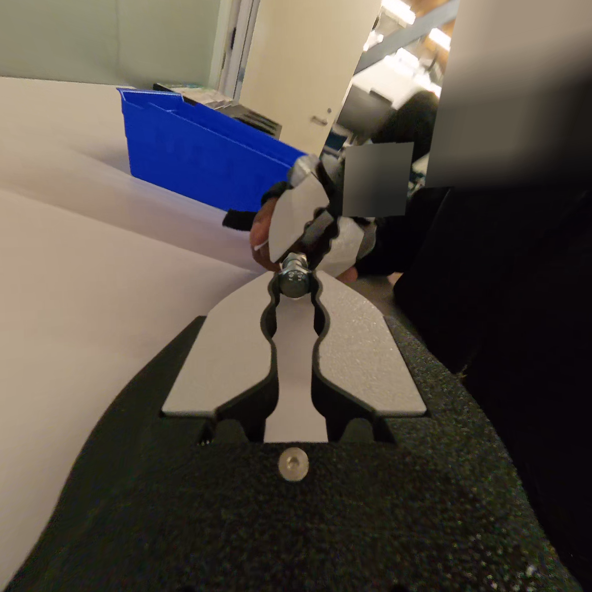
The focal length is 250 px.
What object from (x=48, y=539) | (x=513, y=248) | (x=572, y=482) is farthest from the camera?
(x=513, y=248)

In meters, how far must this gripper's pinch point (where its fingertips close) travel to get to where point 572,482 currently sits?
0.225

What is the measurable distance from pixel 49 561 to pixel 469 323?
31.2 cm

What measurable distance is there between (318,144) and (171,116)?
102.51 inches

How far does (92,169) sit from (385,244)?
43.4 cm

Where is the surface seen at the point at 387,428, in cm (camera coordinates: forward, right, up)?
(6.1, 2.2, -3.2)

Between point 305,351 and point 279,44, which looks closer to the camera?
point 305,351

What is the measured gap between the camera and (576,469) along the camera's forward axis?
162 mm

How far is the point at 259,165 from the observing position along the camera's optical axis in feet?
1.131

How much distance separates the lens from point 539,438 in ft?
0.606

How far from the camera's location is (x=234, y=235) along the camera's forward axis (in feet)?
1.149

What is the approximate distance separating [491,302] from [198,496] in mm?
285

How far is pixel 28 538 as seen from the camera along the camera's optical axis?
0.099 m

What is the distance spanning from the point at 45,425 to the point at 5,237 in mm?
173

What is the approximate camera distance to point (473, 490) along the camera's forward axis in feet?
0.164

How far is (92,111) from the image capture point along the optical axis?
503 millimetres

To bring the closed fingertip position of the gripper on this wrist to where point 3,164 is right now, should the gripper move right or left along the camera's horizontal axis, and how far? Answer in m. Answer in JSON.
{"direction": "left", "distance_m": 0.316}

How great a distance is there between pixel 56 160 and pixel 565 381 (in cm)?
56.3

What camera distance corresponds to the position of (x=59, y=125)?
396 millimetres

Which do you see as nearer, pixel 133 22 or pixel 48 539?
pixel 48 539

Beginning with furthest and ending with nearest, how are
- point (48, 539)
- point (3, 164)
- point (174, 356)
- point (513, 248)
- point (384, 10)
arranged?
point (384, 10)
point (3, 164)
point (513, 248)
point (174, 356)
point (48, 539)

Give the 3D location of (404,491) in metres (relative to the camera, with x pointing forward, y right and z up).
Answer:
(0.047, 0.020, -0.037)

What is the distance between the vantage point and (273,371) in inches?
2.91

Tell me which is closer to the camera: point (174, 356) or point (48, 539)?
point (48, 539)

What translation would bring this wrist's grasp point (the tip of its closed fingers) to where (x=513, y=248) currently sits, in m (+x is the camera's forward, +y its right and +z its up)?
(0.086, 0.201, 0.034)

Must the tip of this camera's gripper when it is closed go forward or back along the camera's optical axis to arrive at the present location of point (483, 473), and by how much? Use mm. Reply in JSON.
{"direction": "back", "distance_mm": 91}

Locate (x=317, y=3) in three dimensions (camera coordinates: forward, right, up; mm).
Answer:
(1975, 170, 2328)
